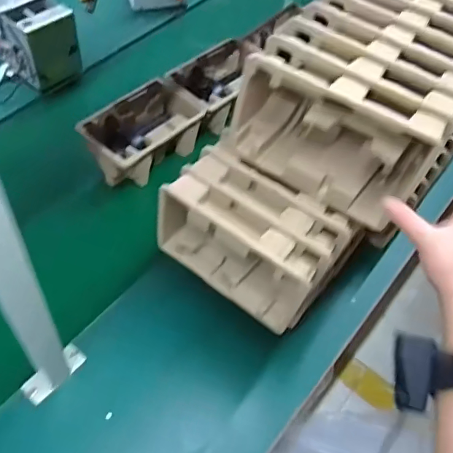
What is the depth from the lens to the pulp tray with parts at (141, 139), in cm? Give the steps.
Opposite edges: (97, 165), (205, 101)
Physical size across the view ≈ 25.4 cm
Size in pixels = √((205 − 97)² + (165 − 101)²) = 126 px
Focal length ≈ 460 px
Distance = focal length × physical size / size in pixels = 460 × 25.4 / 126 = 92.7 cm
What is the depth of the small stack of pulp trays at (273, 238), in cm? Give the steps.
Opposite edges: (163, 184), (316, 297)
Physical size across the view ≈ 26.0 cm
Size in pixels = √((316 − 163)² + (297 − 184)²) = 190 px
Distance = focal length × physical size / size in pixels = 460 × 26.0 / 190 = 62.9 cm
